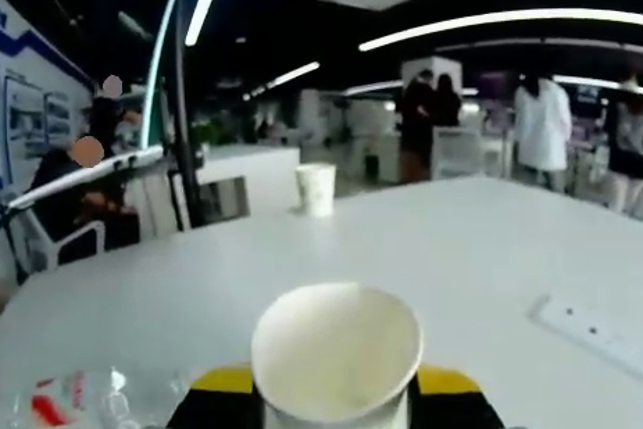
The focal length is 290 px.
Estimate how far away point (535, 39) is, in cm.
286.3
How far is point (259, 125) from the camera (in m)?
4.17
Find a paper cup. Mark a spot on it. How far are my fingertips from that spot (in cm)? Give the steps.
Where the fingertips would meet: at (356, 356), depth ≈ 12.8 cm
Paper cup: at (315, 177), depth ≈ 47.4 cm
Forward = object depth − fingertip depth = 47.4 − 12.8 = 34.6 cm
Right of the fingertips ≈ -3.8 cm
Down from the fingertips ≈ -15.4 cm
Distance = √(forward² + right² + down²) = √(34.6² + (-3.8)² + (-15.4)²) = 38.1 cm
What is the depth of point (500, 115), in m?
2.64
